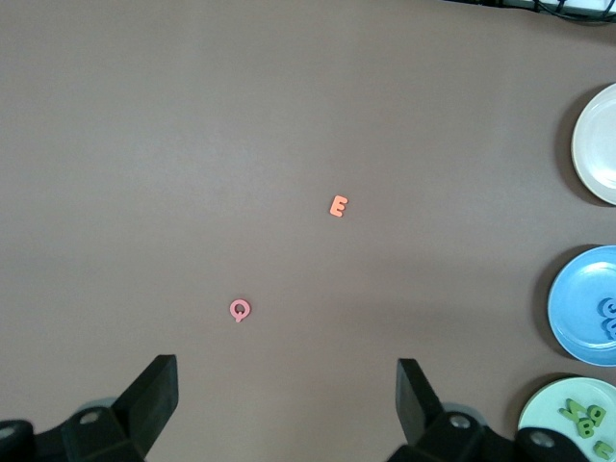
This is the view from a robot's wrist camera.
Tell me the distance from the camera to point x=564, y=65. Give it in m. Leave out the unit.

0.593

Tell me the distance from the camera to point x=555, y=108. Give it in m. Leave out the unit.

0.598

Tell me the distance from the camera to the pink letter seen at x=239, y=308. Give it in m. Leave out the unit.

0.626

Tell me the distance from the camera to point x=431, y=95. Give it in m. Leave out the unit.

0.600

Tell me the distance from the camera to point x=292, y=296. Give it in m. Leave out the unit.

0.626

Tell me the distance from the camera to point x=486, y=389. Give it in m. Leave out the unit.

0.630

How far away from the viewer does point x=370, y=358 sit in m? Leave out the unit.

0.630

